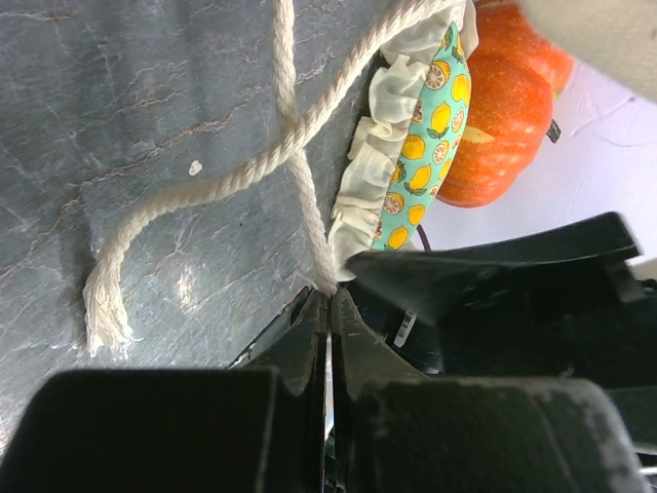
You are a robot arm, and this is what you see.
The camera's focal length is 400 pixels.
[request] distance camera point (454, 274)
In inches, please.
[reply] 7.0in
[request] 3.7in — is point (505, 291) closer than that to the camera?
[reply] no
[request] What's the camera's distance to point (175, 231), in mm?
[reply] 166mm
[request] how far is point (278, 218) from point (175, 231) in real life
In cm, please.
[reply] 9.0cm
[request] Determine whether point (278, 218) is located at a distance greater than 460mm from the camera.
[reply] no
